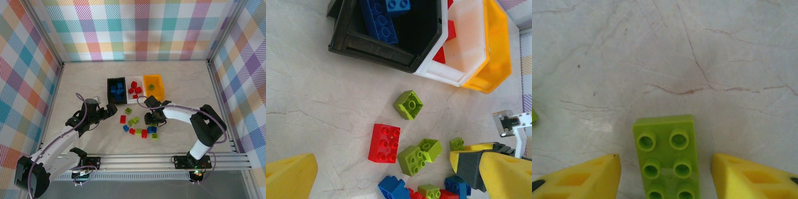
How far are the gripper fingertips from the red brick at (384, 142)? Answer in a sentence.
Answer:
The red brick at (384, 142) is 11.7 cm away.
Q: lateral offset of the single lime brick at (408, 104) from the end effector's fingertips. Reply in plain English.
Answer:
Roughly 1.7 cm to the right for the single lime brick at (408, 104).
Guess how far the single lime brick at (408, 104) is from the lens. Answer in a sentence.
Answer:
Its depth is about 23.5 cm.
